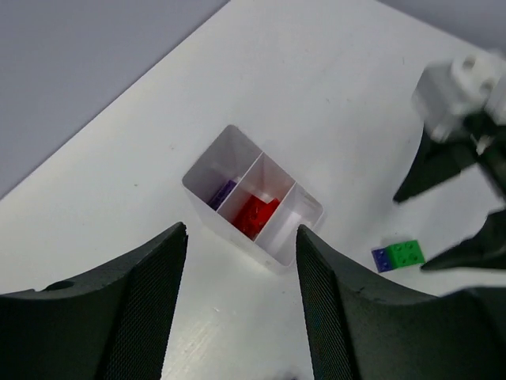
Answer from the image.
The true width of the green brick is 3.1 cm.
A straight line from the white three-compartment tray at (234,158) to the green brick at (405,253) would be 26.1 cm long.
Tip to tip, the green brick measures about 4.3 cm.
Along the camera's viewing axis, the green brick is 40.7 cm out.
